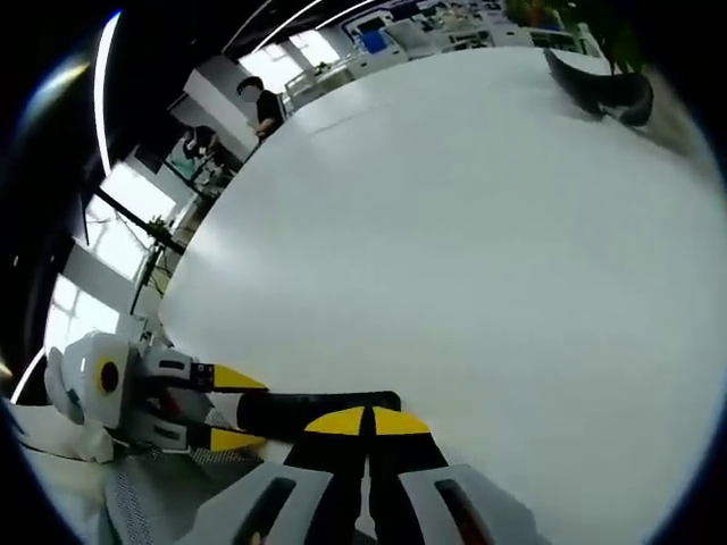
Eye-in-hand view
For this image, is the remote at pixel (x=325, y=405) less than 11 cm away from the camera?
No.
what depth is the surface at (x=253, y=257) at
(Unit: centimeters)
31.6 cm.
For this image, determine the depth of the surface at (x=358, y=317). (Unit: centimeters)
17.7 cm.
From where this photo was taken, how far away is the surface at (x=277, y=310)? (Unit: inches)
9.1 in.
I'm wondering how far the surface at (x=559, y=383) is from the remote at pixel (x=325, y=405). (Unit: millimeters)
141 mm.
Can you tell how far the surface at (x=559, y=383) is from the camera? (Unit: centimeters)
9.0 cm.
